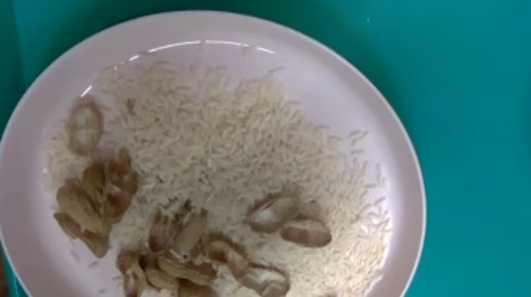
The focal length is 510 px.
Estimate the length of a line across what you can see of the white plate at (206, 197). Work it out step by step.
Actual size ≈ 18.4 cm
Opposite edges: (8, 126), (413, 271)
Apparent size = √((413 − 8)² + (271 − 126)²) = 430 px
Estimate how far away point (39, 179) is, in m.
0.221
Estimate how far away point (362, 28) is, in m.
0.215
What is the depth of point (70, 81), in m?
0.203
